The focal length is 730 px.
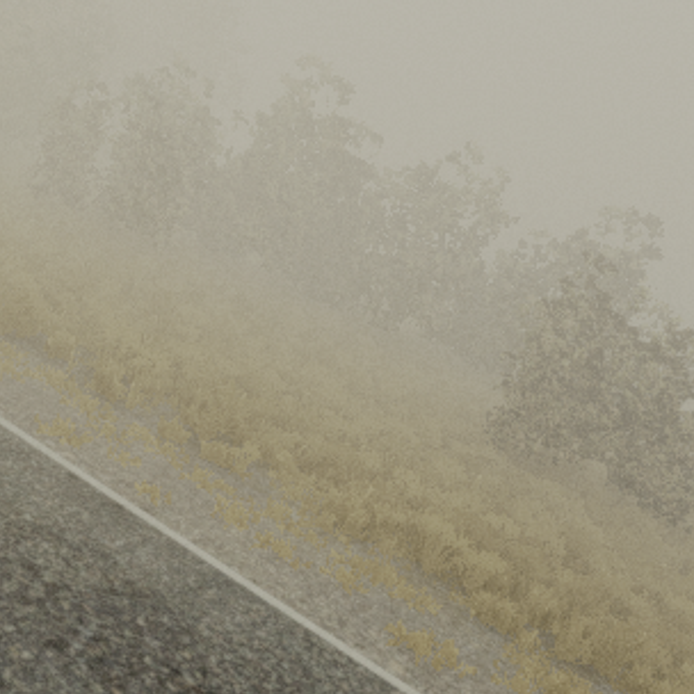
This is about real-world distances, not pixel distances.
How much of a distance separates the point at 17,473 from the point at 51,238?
33.9 ft

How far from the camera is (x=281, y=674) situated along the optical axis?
577cm

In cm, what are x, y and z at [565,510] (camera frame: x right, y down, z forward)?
(396, 297, 1423)

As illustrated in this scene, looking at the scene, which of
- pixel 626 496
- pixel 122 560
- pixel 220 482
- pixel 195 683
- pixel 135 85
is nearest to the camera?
pixel 195 683

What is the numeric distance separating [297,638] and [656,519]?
1280 centimetres

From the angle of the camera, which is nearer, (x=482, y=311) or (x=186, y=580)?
(x=186, y=580)

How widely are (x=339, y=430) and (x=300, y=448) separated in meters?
2.48

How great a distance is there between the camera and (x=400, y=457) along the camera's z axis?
504 inches

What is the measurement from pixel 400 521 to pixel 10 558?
5.58 m

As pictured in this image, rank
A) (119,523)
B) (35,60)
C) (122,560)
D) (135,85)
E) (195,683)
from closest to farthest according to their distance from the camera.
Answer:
1. (195,683)
2. (122,560)
3. (119,523)
4. (135,85)
5. (35,60)

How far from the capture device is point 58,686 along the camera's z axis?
4.50m

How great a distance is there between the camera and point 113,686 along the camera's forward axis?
473cm

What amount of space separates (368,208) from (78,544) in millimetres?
19484

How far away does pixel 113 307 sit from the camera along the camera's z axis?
13020mm

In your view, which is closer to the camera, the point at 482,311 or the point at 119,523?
the point at 119,523

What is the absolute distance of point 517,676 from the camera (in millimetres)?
7979

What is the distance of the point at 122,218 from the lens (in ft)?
66.3

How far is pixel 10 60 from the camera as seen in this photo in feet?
76.7

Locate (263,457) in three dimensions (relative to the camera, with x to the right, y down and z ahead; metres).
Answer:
(-1.21, 1.52, 10.26)

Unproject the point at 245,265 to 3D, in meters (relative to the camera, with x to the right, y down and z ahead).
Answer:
(-3.86, -3.06, 26.69)

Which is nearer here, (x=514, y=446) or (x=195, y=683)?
(x=195, y=683)

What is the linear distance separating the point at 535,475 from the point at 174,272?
32.6 feet

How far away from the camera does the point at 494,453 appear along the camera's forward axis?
51.0 ft
